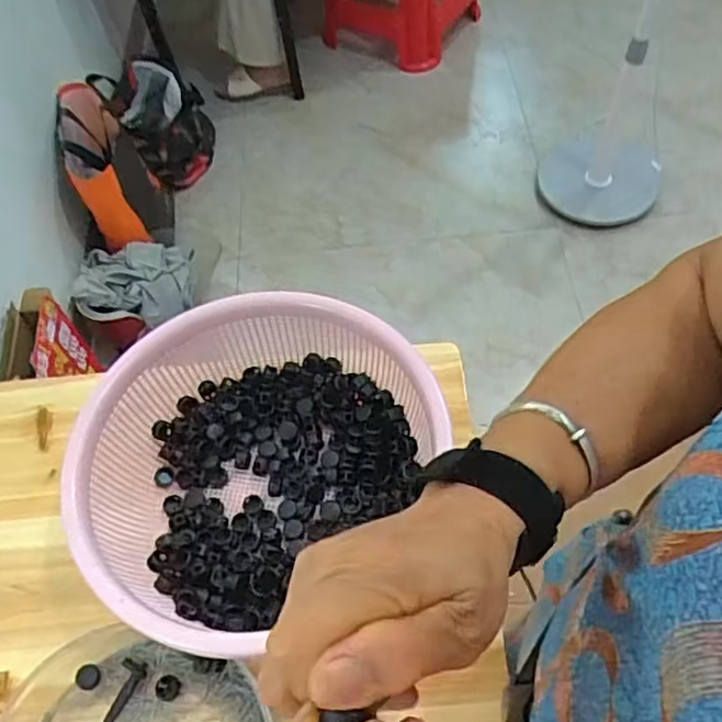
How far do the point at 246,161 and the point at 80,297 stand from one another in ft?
2.11

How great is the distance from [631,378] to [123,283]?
1344mm

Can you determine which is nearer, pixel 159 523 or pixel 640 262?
pixel 159 523

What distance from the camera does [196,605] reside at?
515 mm

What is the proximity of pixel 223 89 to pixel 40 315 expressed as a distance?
93.1 cm

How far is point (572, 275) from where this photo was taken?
1.77 meters

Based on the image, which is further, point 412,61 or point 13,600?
point 412,61

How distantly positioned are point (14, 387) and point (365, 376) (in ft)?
1.12

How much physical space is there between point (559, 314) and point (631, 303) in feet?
4.52

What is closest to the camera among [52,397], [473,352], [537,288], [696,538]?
[696,538]

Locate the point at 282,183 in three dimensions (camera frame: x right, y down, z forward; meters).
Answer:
(-0.209, -0.473, 1.857)

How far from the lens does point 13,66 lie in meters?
1.45

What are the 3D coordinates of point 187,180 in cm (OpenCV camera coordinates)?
(-45.4, -47.1, 181.6)

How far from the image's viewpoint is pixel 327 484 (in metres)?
0.58

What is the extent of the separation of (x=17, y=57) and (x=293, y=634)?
1592 millimetres

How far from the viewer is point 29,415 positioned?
2.161ft

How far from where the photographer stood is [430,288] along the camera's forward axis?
5.754ft

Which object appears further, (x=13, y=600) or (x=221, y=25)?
(x=221, y=25)

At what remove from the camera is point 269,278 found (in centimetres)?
174.4

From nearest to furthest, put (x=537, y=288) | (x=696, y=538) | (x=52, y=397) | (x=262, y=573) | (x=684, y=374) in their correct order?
(x=696, y=538) → (x=684, y=374) → (x=262, y=573) → (x=52, y=397) → (x=537, y=288)

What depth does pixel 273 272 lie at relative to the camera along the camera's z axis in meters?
1.75

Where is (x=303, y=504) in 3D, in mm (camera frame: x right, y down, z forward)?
(-48, 118, 576)

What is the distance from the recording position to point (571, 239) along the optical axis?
1.82 m
